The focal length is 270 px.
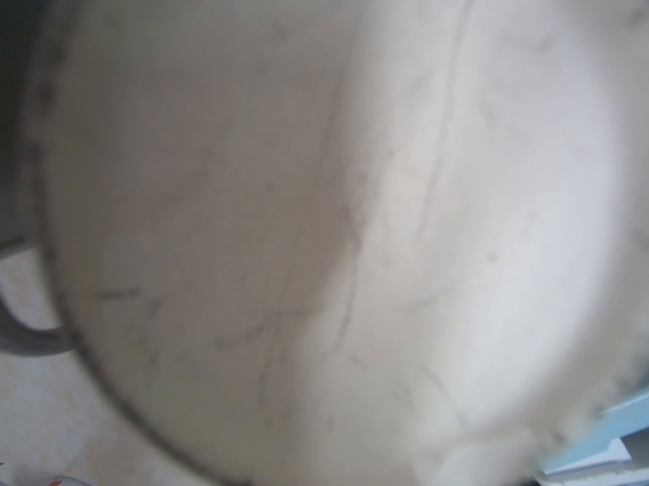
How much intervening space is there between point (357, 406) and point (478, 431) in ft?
0.132

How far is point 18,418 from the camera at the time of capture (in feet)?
0.830

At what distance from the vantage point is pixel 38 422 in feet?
0.822

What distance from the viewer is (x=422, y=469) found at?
9.1cm

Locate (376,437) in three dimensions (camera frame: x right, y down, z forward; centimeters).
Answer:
(1.3, 4.4, 6.8)

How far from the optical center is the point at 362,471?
0.240 feet

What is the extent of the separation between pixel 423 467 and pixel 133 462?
0.932 feet

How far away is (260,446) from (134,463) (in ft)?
0.875

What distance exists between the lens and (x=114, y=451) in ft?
0.820

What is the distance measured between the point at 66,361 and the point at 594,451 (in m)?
0.334

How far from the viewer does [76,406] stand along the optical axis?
233mm

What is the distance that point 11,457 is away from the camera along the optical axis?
28.2 centimetres

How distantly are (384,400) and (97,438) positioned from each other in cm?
29.5

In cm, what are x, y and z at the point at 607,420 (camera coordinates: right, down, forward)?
(12.8, 7.5, 12.5)

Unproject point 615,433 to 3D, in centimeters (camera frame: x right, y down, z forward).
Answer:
(13.2, 8.1, 12.5)

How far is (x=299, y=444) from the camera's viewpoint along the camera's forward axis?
74 mm

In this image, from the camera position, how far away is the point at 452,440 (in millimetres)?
86
